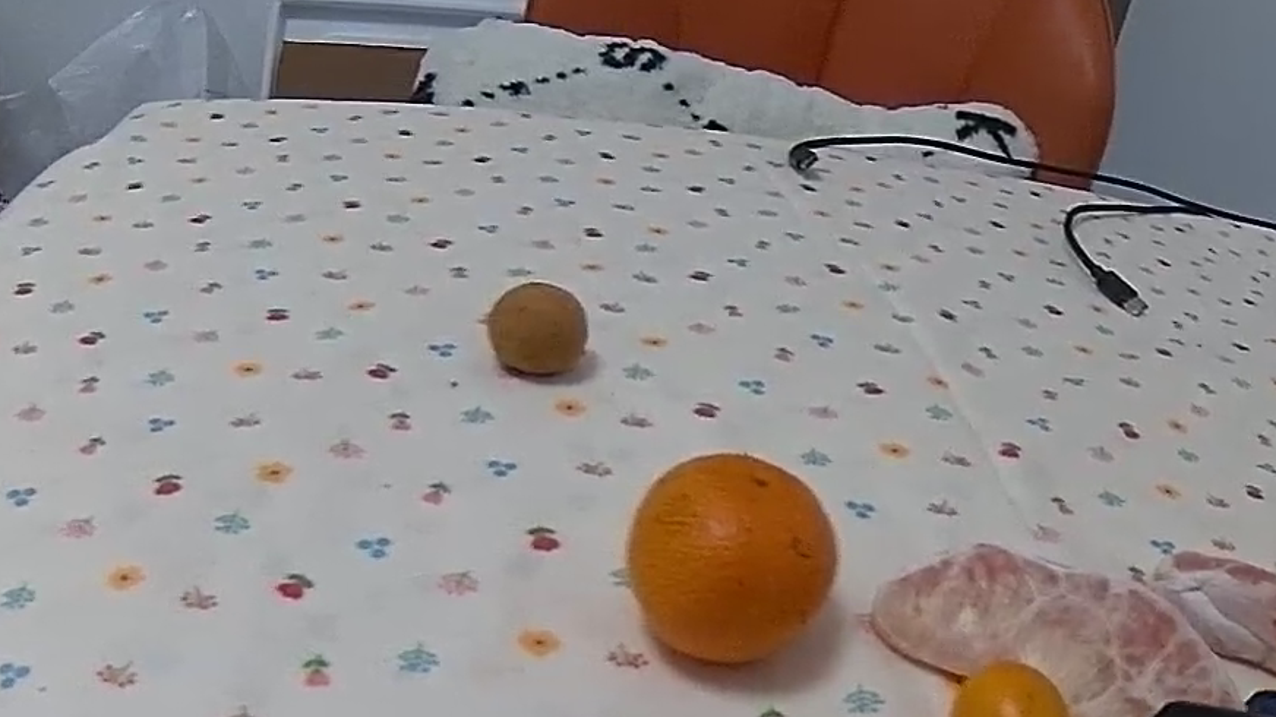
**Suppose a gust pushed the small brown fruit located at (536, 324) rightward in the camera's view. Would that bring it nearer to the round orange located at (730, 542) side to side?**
Yes

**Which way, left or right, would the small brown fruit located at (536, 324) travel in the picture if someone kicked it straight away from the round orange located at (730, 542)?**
Left

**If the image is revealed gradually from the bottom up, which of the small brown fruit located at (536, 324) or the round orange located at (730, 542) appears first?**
The round orange

